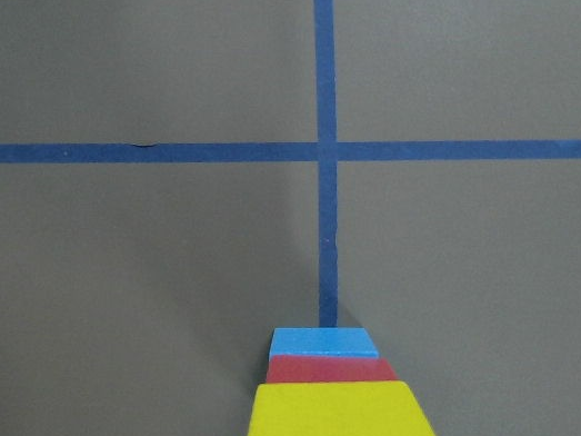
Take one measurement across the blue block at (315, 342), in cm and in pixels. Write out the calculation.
Real span ~ 4.6 cm
Opposite edges: (272, 342), (371, 342)
Span in the image = 371 - 272 = 99 px
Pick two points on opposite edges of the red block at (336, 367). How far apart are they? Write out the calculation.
Real span ~ 5.0 cm
Opposite edges: (268, 369), (390, 367)
Span in the image = sqrt((390 - 268)**2 + (369 - 367)**2) = 122 px
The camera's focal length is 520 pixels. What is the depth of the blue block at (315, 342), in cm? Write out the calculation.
Depth = focal length * real span / span in the image = 520 * 4.6 / 99 = 24.2 cm
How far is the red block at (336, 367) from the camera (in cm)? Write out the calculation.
Depth = focal length * real span / span in the image = 520 * 5.0 / 122 = 21.3 cm
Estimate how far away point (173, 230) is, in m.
0.270
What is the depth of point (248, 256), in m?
0.271
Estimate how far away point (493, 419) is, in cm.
27.5
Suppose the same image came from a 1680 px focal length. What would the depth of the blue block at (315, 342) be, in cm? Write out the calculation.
Depth = focal length * real span / span in the image = 1680 * 4.6 / 99 = 78.1 cm
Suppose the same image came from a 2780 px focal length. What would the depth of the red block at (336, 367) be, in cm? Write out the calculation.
Depth = focal length * real span / span in the image = 2780 * 5.0 / 122 = 113.9 cm
